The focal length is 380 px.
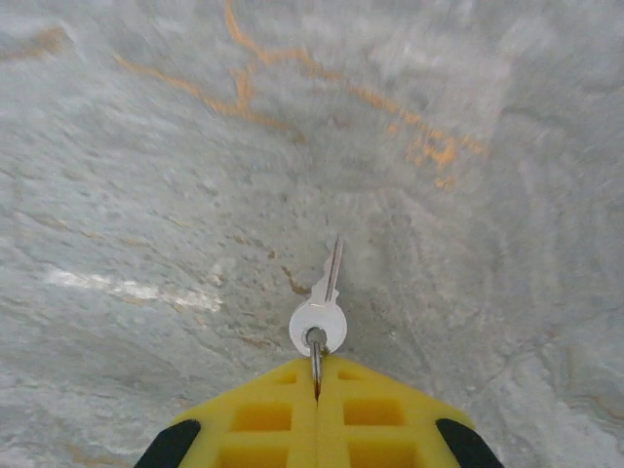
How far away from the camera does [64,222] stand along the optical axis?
9.8 centimetres

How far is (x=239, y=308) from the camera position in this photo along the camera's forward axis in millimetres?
104

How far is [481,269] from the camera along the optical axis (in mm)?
101

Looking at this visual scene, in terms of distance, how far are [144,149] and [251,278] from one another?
0.042 metres

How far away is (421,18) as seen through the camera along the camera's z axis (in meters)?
0.087

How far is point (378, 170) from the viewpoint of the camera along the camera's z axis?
0.095 m

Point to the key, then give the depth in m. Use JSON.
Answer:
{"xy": [320, 317], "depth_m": 0.090}

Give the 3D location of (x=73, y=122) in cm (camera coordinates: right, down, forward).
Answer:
(-5.9, -2.7, 9.2)

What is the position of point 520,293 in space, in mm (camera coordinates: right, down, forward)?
(56, 16, 103)

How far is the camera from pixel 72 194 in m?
0.097

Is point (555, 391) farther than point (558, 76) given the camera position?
Yes

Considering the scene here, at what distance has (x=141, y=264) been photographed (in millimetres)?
101

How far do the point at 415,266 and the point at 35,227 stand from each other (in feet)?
0.330

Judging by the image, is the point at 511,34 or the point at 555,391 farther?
the point at 555,391

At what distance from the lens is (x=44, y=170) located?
95 mm

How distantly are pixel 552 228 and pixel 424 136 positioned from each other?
0.042 meters

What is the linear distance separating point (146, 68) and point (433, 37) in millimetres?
68
